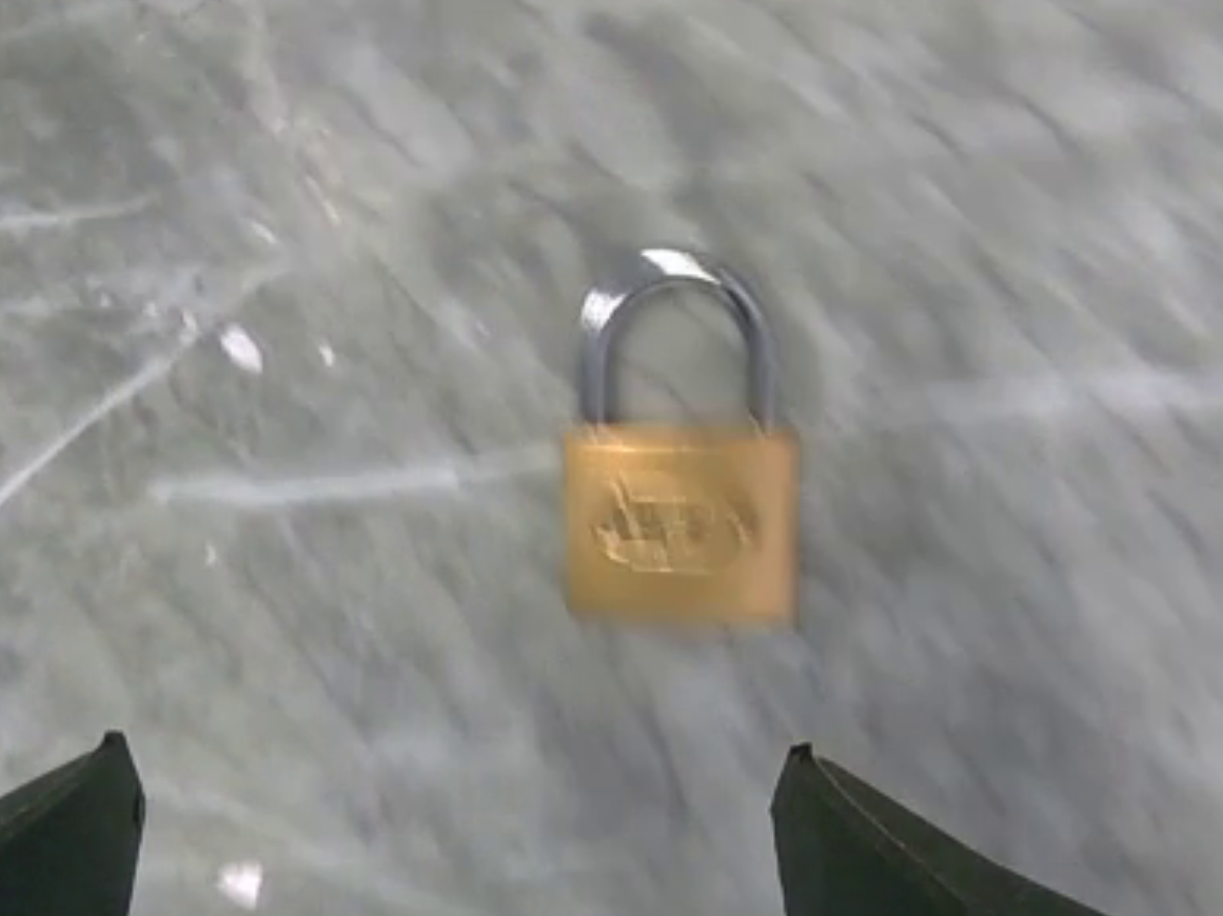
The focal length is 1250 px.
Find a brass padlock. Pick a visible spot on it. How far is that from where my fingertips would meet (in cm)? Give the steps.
Where the fingertips would meet: pixel (450, 783), depth: about 14.9 cm
Brass padlock: pixel (677, 525), depth: about 20.4 cm
Ahead = object depth - fingertip depth = 20.4 - 14.9 = 5.5 cm
Right of the fingertips: about 3.5 cm
Down from the fingertips: about -3.5 cm
Total distance = sqrt(ahead^2 + right^2 + down^2) = sqrt(5.5^2 + 3.5^2 + (-3.5)^2) = 7.4 cm
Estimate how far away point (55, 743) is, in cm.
24.9
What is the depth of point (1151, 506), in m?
0.192
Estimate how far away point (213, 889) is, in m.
0.254
